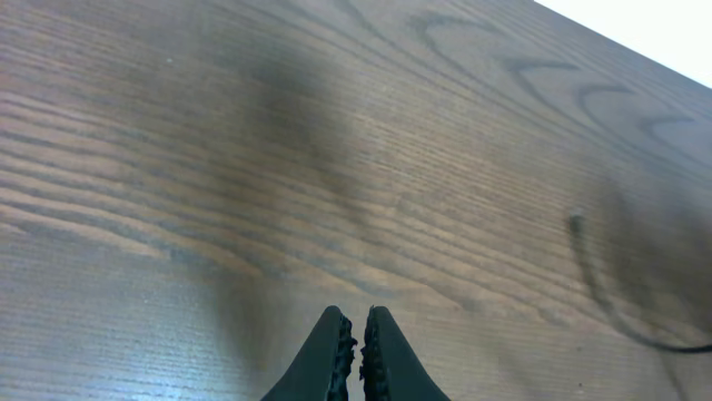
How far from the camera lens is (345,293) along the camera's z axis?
0.261 m

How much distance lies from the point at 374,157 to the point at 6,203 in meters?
0.235

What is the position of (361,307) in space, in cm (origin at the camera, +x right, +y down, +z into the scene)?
(0.2, 7.7, 26.3)

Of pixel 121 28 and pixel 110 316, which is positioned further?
pixel 121 28

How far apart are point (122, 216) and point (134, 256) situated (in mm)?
26

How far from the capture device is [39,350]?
197mm

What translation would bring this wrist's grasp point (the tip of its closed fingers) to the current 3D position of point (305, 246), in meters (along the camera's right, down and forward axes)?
(-0.037, -0.001, 0.163)

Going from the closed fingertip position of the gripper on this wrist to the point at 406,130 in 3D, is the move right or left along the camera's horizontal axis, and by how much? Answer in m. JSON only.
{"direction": "right", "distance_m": 0.042}

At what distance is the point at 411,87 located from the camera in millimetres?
321

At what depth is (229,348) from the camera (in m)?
0.228

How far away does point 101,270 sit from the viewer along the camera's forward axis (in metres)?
0.214

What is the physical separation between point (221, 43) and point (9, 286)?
0.663 ft

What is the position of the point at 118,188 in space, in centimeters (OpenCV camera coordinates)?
(-15.2, -0.8, 22.6)

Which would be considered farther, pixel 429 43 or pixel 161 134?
pixel 429 43

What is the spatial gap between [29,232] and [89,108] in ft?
0.272

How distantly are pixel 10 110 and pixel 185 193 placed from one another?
0.109 meters

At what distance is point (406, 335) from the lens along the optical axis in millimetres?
269

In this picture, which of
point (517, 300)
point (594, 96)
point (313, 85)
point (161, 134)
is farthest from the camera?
point (594, 96)

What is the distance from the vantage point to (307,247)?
259 millimetres

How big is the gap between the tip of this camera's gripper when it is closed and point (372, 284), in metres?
0.176

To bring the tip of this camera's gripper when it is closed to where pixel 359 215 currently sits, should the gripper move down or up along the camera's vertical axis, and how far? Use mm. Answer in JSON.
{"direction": "up", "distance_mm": 23}

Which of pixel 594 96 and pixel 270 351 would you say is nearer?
pixel 270 351

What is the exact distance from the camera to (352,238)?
272mm

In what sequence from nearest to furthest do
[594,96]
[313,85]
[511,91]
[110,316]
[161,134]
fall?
[110,316] < [161,134] < [313,85] < [511,91] < [594,96]

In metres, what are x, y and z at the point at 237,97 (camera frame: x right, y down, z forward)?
(-0.089, -0.076, 0.266)

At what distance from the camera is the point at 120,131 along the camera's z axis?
0.768 ft

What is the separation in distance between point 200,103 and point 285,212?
0.321 feet
